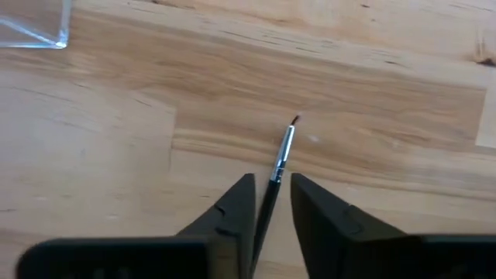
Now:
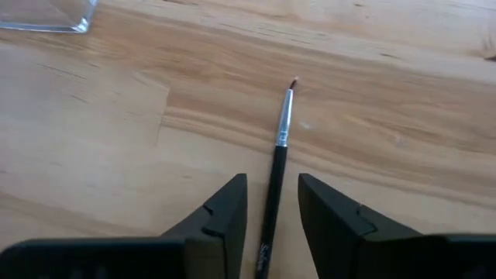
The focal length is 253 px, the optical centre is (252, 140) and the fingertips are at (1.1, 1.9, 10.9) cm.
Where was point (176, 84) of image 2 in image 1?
[182, 104]
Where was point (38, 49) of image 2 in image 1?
[11, 70]
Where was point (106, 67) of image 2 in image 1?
[99, 88]
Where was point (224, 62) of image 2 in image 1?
[231, 77]
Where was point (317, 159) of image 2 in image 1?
[321, 168]
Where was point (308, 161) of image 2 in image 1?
[313, 170]
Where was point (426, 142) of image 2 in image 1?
[420, 146]
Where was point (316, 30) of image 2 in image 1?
[323, 37]
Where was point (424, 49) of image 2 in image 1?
[425, 54]
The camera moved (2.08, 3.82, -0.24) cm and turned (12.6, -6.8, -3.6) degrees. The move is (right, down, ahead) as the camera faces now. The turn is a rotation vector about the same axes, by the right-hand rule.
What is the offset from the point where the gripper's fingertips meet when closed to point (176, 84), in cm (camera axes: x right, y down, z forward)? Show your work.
In image 1: (182, 104)
Lens distortion: small
Without the rotation = (182, 104) rotated by (-12.6, 6.8, 3.6) degrees = (215, 157)
Disparity in y = 157 - 84 = 73 px
Pixels from centre = 157 - 140 = 17 px
Depth = (focal length * move down - pixels from centre * move ahead) / disparity = (253 * 3.82 - 17 * (-0.24)) / 73 = (966.46 - (-4.08)) / 73 = 970.54 / 73 = 13.3 cm
Right of the camera = (x - centre x) * depth / focal length = (176 - 252) * 13.3 / 253 = -4.0 cm
Down from the camera = (y - centre y) * depth / focal length = (84 - 140) * 13.3 / 253 = -2.9 cm
From the fingertips = (right, down, depth) - fingertips = (-4.0, -2.9, 13.3) - (1.1, 1.9, 10.9) = (-5.1, -4.8, 2.4) cm
If I closed now, would that point be between the fingertips? no
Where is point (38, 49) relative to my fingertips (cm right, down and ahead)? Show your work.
In image 1: (11, 70)
Lens distortion: small
Without the rotation = (11, 70) rotated by (-12.6, 6.8, 3.6) degrees = (73, 119)
Disparity in y = 119 - 49 = 70 px
Pixels from centre = 119 - 140 = -21 px
Depth = (focal length * move down - pixels from centre * move ahead) / disparity = (253 * 3.82 - (-21) * (-0.24)) / 70 = (966.46 - 5.04) / 70 = 961.42 / 70 = 13.7 cm
Right of the camera: about -11.8 cm
Down from the camera: about -5.0 cm
From the fingertips = (right, down, depth) - fingertips = (-11.8, -5.0, 13.7) - (1.1, 1.9, 10.9) = (-12.9, -6.9, 2.8) cm
If I closed now, would that point be between the fingertips? no
